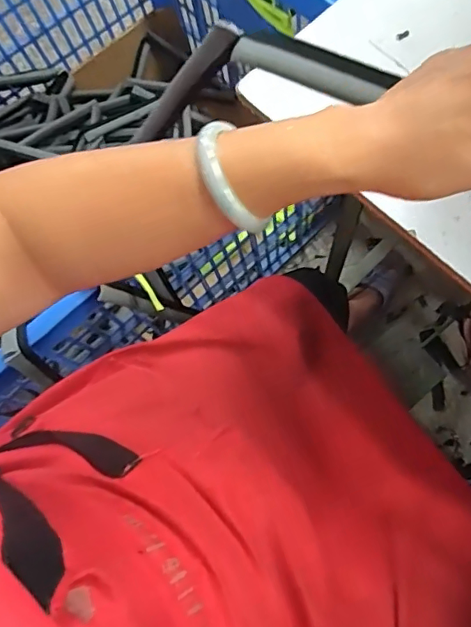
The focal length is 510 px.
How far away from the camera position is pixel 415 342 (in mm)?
873

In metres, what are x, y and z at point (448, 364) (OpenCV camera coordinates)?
(0.449, 0.106, 1.029)

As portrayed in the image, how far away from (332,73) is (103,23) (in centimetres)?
94.1

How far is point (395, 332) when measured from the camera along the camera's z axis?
0.857m

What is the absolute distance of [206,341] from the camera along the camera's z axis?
1.831 feet

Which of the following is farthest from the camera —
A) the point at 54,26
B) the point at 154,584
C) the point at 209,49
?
the point at 54,26

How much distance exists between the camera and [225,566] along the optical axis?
38.5 centimetres

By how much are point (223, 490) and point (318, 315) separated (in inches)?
9.65

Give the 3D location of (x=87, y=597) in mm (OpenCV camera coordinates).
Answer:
(-84, 166, 316)

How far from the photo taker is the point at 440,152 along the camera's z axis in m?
0.251

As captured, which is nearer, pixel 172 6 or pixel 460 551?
pixel 460 551

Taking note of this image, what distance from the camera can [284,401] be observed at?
56.7 cm

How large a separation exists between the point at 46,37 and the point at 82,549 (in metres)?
1.017

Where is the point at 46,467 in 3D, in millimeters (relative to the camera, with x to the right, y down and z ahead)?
(-149, 125, 440)

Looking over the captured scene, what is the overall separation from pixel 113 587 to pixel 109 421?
0.182 m

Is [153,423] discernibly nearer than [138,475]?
No

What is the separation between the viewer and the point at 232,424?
20.31 inches

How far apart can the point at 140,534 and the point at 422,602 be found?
27.4cm

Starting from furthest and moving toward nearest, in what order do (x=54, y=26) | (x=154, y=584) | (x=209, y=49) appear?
(x=54, y=26)
(x=209, y=49)
(x=154, y=584)

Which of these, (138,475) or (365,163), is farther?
(138,475)

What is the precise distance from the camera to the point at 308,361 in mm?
593

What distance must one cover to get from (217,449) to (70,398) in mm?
157

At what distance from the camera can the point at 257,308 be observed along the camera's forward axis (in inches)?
23.08
